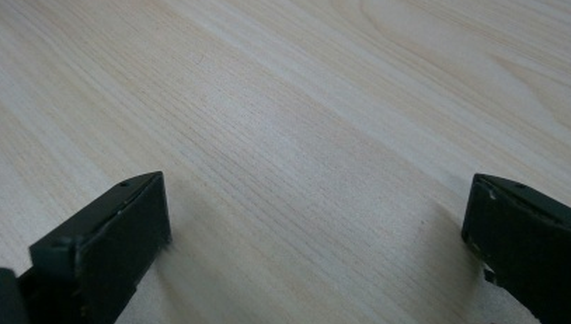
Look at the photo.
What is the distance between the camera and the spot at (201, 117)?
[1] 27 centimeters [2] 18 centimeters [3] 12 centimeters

[3] 12 centimeters

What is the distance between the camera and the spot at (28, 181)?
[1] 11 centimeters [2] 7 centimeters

[1] 11 centimeters

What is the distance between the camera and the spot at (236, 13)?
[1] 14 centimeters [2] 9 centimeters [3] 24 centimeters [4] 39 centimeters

[1] 14 centimeters

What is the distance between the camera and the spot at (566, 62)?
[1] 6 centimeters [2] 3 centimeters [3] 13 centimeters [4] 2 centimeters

[3] 13 centimeters

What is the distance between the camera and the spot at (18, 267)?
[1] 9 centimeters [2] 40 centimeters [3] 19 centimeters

[1] 9 centimeters

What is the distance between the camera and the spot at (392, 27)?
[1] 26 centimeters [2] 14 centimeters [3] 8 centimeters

[2] 14 centimeters

